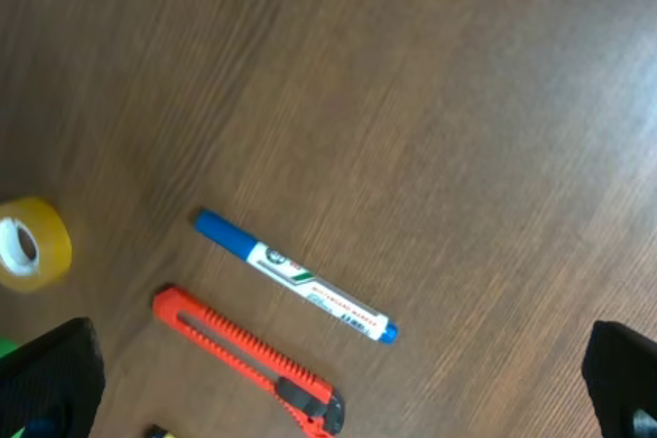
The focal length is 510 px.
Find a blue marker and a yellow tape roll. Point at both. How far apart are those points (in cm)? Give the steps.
Blue marker: at (270, 262), depth ~ 30.5 cm
Yellow tape roll: at (25, 243), depth ~ 33.6 cm
Gap across the image ~ 16.9 cm
Depth gap = 33.6 - 30.5 = 3.1 cm
Straight-line distance = sqrt(gap across the image**2 + depth gap**2) = sqrt(16.9**2 + 3.1**2) = 17.2 cm
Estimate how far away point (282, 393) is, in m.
0.322
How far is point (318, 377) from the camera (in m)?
0.326
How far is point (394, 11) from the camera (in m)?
0.282
